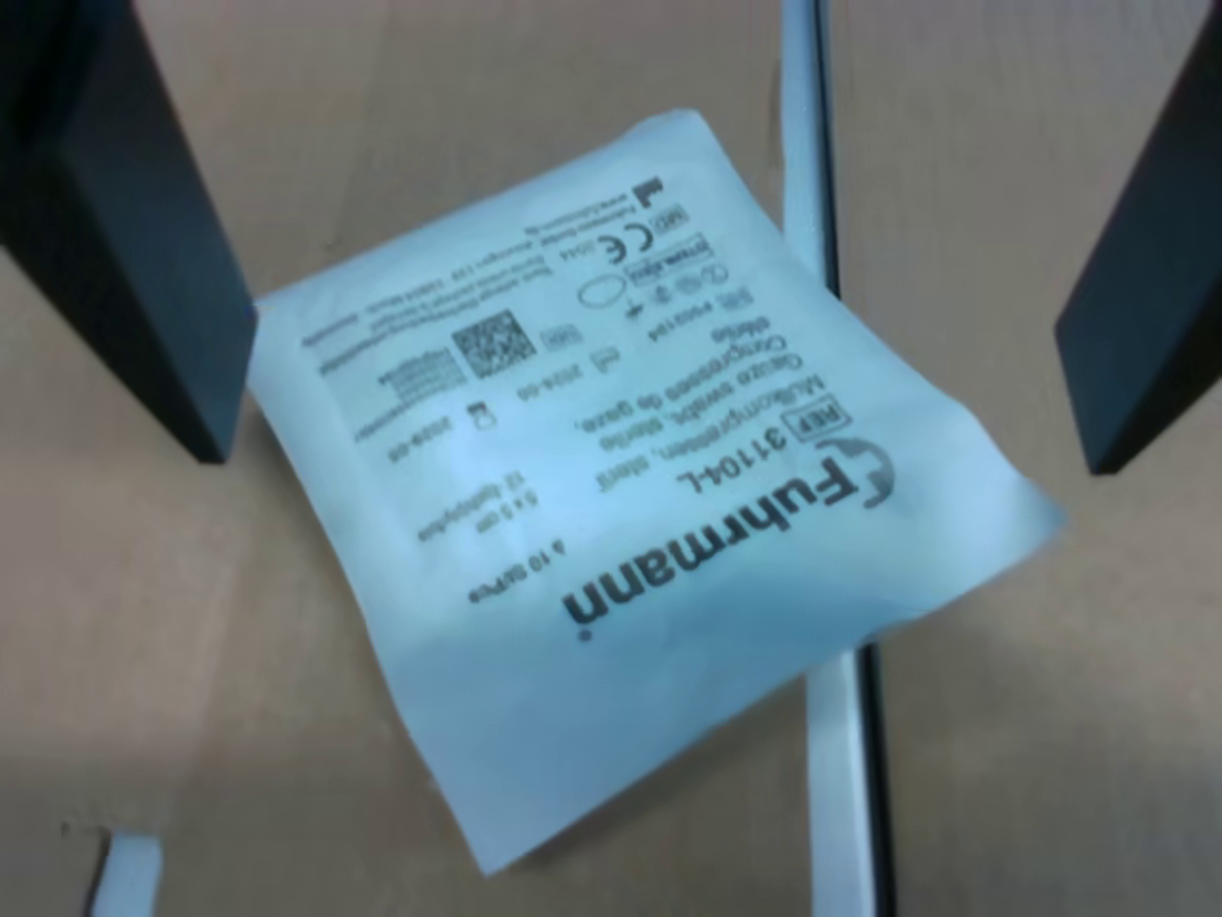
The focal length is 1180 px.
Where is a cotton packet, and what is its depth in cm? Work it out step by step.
Location: (629, 488)
Opposite edges: (357, 598), (846, 308)
Apparent size = sqrt((846 - 357)^2 + (598 - 308)^2) = 569 px
Actual size ≈ 7.1 cm
Distance from the camera = focal length * actual size / apparent size = 1180 * 7.1 / 569 = 14.7 cm
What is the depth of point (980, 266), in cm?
18.7
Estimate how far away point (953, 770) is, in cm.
14.6
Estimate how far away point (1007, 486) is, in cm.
13.3
